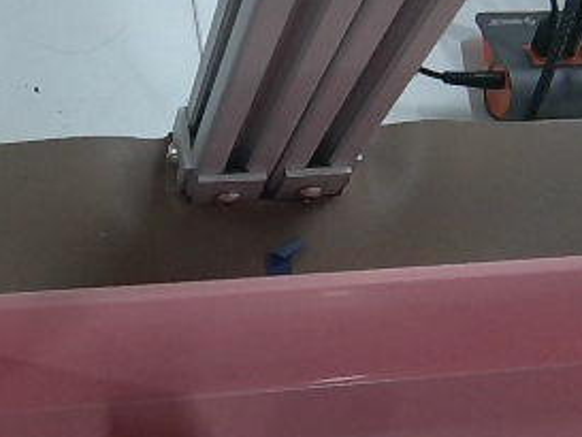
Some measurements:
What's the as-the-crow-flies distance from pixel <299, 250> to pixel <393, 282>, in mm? ~109 mm
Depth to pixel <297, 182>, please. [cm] It's about 37.5 cm away.
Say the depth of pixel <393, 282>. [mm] 278 mm or so.
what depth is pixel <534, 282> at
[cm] Around 29.7 cm.
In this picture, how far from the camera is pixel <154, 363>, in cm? It's 31.4 cm away.
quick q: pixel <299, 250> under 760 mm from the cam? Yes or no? Yes.
